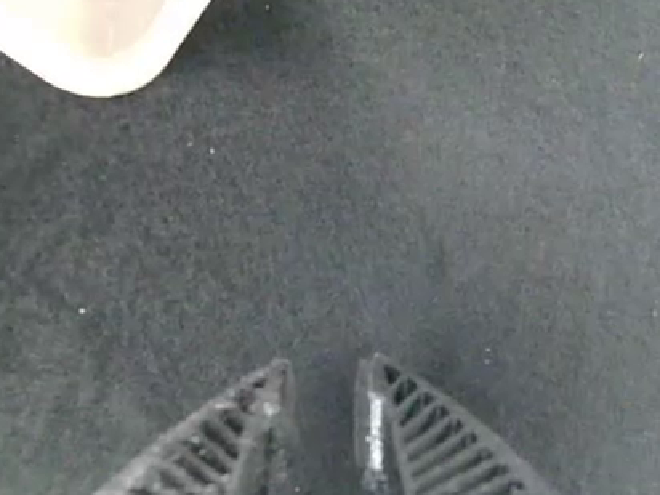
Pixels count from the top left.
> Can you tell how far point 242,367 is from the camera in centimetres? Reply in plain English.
Along the camera's viewing axis, point 242,367 is 16.3 cm out.
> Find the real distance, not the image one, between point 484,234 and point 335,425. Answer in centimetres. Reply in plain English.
Point 484,234 and point 335,425 sit about 6.6 cm from each other.
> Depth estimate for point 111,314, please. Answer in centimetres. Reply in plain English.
The z-distance from the camera to point 111,314 is 15.7 cm.
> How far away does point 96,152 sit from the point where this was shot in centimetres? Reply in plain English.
The distance between the camera and point 96,152 comes out to 16.5 cm.
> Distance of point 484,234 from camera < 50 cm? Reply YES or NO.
YES
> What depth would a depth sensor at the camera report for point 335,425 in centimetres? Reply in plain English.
Seen from the camera, point 335,425 lies at a depth of 16.7 cm.
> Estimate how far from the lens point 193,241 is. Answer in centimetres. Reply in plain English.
In this image, the depth of point 193,241 is roughly 16.7 cm.
